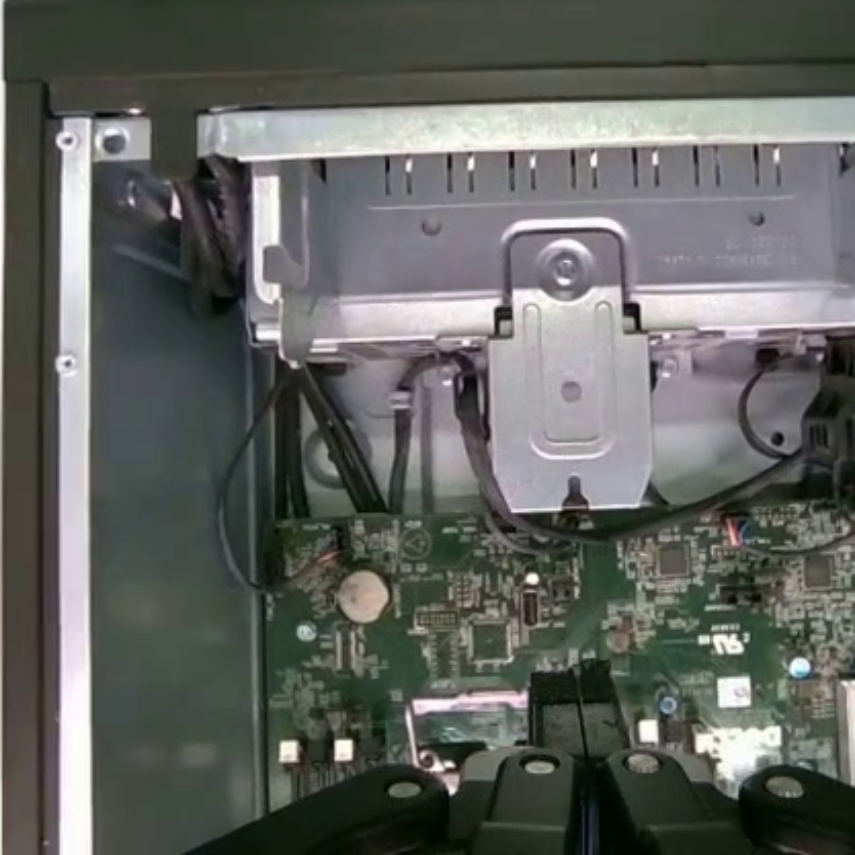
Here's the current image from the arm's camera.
If the robot picked up the metal bracket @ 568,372, it would carry it to the motherboard @ 757,650 by moving it to the right in the frame.
For the metal bracket versus the motherboard @ 757,650 in the camera frame, the vertical direction is up.
